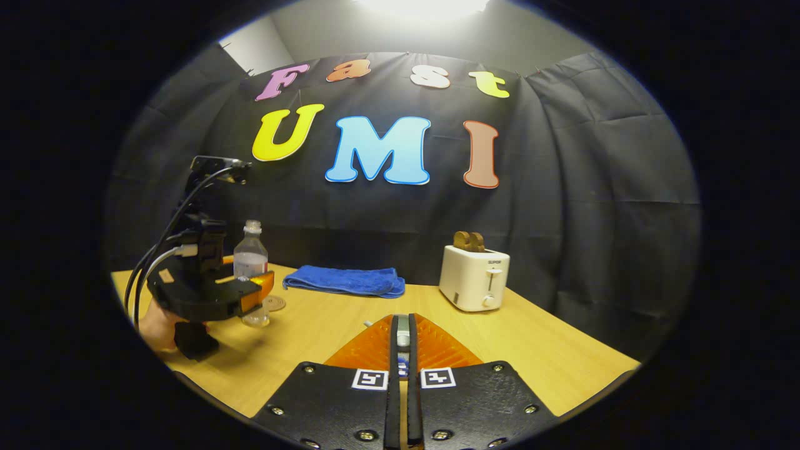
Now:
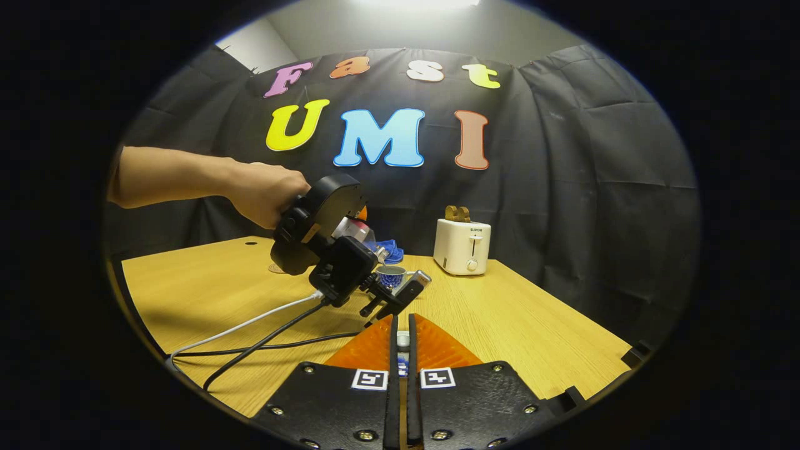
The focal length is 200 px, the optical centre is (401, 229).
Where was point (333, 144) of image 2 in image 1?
[326, 155]
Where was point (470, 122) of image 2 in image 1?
[480, 134]
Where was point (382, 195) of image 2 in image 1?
[380, 217]
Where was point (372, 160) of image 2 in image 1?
[370, 175]
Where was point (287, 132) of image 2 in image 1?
[276, 140]
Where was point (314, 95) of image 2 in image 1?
[308, 100]
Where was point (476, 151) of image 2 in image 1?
[486, 167]
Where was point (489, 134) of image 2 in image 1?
[499, 148]
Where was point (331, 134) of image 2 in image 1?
[324, 144]
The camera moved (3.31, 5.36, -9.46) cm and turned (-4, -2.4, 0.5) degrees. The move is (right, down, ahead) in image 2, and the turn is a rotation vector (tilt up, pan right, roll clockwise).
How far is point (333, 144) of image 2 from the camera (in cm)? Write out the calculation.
Same point in image 1: (326, 155)
Lens distortion: too large to triangulate
Depth ~ 72.2 cm
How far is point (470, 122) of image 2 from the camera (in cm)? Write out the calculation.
Same point in image 1: (480, 134)
Lens distortion: too large to triangulate
Depth ~ 71.5 cm
